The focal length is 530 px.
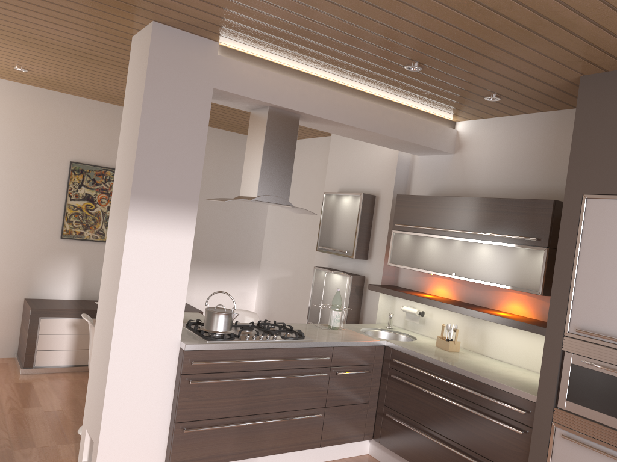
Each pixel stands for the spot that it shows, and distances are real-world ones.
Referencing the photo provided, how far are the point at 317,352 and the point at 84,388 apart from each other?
237 cm

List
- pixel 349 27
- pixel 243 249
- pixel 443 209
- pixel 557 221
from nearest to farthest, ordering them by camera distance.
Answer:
pixel 349 27, pixel 557 221, pixel 443 209, pixel 243 249

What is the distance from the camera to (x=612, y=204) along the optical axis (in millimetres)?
2731

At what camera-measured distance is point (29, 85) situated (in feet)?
17.1

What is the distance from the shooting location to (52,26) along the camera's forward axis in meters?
3.29

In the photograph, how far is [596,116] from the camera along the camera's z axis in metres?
2.84

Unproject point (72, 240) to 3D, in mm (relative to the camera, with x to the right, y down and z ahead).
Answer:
(-2456, 97, 5550)

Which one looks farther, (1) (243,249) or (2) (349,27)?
(1) (243,249)

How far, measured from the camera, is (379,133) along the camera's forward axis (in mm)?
3933

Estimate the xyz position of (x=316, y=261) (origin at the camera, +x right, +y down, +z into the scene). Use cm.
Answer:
(8, 32, 557)

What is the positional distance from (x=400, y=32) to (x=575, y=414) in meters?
2.16

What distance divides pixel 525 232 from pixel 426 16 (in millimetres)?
1650

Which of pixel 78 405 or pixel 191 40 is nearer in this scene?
pixel 191 40

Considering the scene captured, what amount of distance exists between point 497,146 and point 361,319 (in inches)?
76.0

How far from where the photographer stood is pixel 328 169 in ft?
18.2

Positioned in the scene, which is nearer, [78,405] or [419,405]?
[419,405]

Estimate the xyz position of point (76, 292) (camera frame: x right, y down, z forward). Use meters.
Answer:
(-2.44, 0.64, 5.62)

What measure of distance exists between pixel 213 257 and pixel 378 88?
11.3ft

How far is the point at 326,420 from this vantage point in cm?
377

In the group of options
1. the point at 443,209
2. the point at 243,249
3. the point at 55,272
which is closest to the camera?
the point at 443,209

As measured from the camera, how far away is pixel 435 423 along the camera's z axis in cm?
356

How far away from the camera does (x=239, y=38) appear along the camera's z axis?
3.06 meters

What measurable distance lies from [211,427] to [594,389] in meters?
2.13
